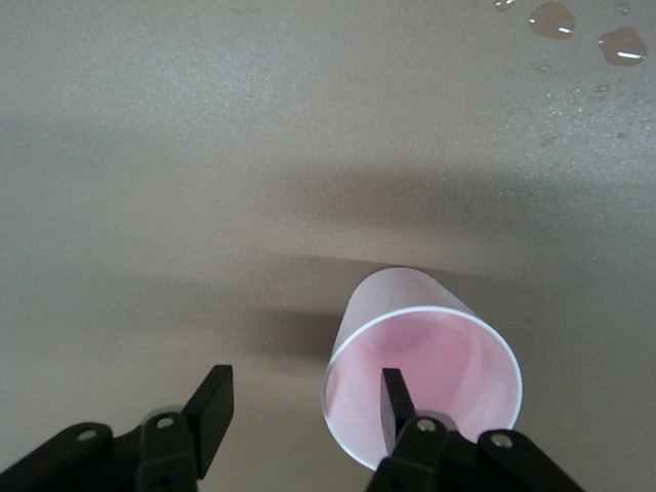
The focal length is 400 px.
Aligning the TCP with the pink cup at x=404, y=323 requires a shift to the right.
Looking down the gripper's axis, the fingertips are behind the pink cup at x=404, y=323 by 0.076 m.
